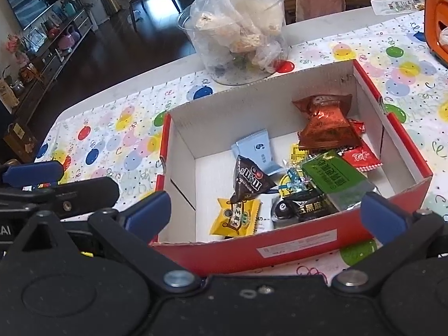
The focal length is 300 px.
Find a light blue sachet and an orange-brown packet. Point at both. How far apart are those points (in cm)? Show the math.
Light blue sachet: pixel (256, 148), depth ≈ 43.3 cm
Orange-brown packet: pixel (326, 123), depth ≈ 36.1 cm
Gap in the image plane ≈ 9.7 cm
Depth gap = 43.3 − 36.1 = 7.2 cm
Total distance = √(gap in the image plane² + depth gap²) = √(9.7² + 7.2²) = 12.1 cm
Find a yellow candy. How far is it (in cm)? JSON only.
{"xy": [236, 218], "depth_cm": 34.2}
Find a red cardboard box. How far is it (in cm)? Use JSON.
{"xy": [305, 241], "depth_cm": 27.7}
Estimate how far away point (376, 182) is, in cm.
36.5
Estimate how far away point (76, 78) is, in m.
2.760
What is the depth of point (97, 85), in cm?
245.8
